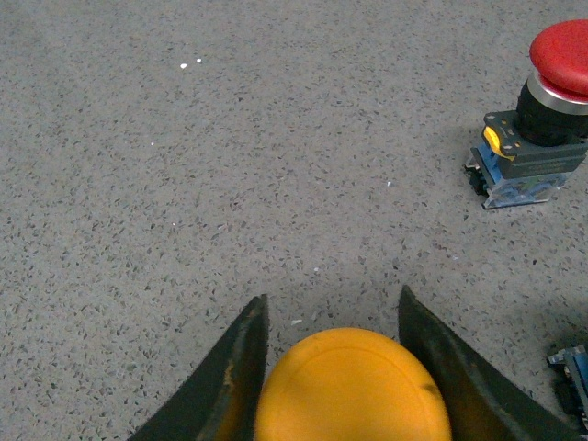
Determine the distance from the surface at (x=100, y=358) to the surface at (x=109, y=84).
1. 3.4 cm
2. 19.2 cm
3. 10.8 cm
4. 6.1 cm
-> 2
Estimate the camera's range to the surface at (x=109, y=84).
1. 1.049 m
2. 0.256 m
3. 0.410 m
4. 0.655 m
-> 2
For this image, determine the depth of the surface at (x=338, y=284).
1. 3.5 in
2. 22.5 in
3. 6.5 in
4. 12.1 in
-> 3
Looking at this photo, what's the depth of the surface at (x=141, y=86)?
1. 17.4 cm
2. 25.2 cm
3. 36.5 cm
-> 2
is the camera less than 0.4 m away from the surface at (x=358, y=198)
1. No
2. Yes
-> 2
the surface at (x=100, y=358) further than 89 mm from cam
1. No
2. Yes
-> 2
